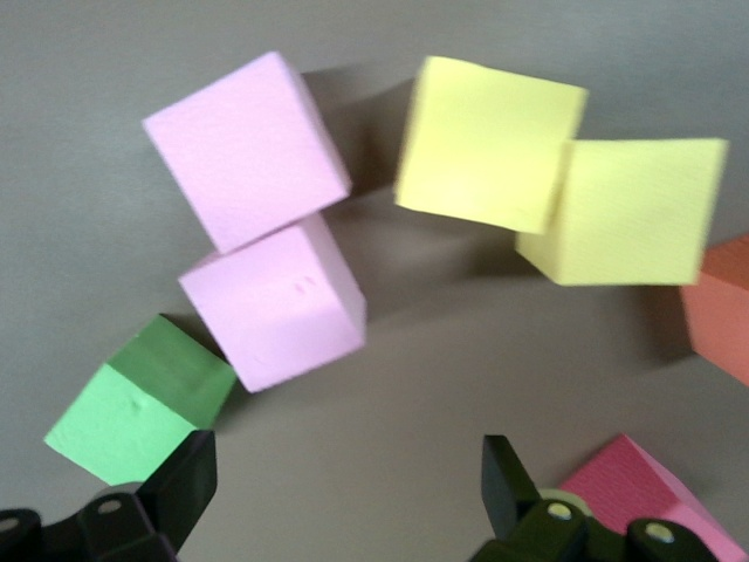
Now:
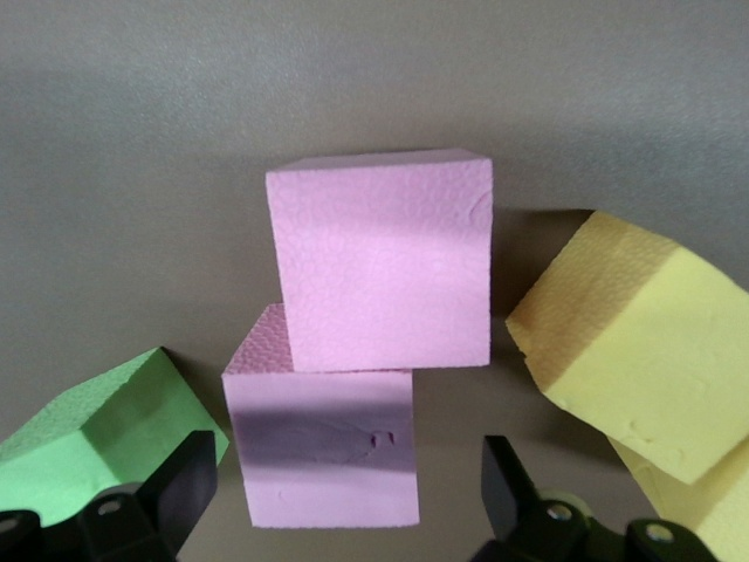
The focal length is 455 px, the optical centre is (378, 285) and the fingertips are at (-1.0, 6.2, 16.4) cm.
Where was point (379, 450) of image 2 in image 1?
[307, 294]
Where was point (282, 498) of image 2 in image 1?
[258, 360]
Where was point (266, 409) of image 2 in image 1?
[217, 293]
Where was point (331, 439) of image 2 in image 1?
[269, 299]
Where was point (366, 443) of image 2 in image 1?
[295, 292]
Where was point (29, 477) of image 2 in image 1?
[87, 412]
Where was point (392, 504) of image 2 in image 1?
[336, 335]
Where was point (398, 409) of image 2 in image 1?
[304, 255]
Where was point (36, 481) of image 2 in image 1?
[93, 414]
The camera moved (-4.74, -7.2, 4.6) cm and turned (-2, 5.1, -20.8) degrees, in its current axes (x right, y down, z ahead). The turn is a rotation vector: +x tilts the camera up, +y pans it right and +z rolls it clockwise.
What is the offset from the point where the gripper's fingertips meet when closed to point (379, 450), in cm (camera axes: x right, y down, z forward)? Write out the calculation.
Match in image 1: (307, 294)
Lens distortion: small
Corrected for the turn = (307, 294) rotated by (2, -5.1, 20.8) degrees = (270, 245)
Parallax in y = 245 - 450 = -205 px
Pixels from centre = 245 - 285 = -40 px
Depth = (focal length * move down - pixels from centre * move ahead) / parallax = (455 * (-7.2) - (-40) * 4.6) / (-205) = (-3276 - (-184)) / (-205) = -3092 / (-205) = 15.1 cm
Right of the camera = (x - centre x) * depth / focal length = (379 - 378) * 15.1 / 455 = 0.0 cm
Down from the camera = (y - centre y) * depth / focal length = (450 - 285) * 15.1 / 455 = 5.5 cm
From the fingertips = (right, down, depth) - fingertips = (0.0, 5.5, 15.1) - (-1.0, 6.2, 16.4) = (1.0, -0.7, -1.3) cm
Would the fingertips close on that exact spot? yes
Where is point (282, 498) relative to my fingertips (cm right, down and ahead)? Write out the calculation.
Match in image 1: (258, 360)
Lens distortion: small
Corrected for the turn = (258, 360) rotated by (2, -5.1, 20.8) degrees = (198, 290)
Parallax in y = 290 - 498 = -208 px
Pixels from centre = 290 - 285 = 5 px
Depth = (focal length * move down - pixels from centre * move ahead) / parallax = (455 * (-7.2) - 5 * 4.6) / (-208) = (-3276 - 23) / (-208) = -3299 / (-208) = 15.9 cm
Right of the camera = (x - centre x) * depth / focal length = (282 - 378) * 15.9 / 455 = -3.4 cm
Down from the camera = (y - centre y) * depth / focal length = (498 - 285) * 15.9 / 455 = 7.4 cm
From the fingertips = (right, down, depth) - fingertips = (-3.4, 7.4, 15.9) - (-1.0, 6.2, 16.4) = (-2.4, 1.2, -0.5) cm
Would the fingertips close on that exact spot? maybe
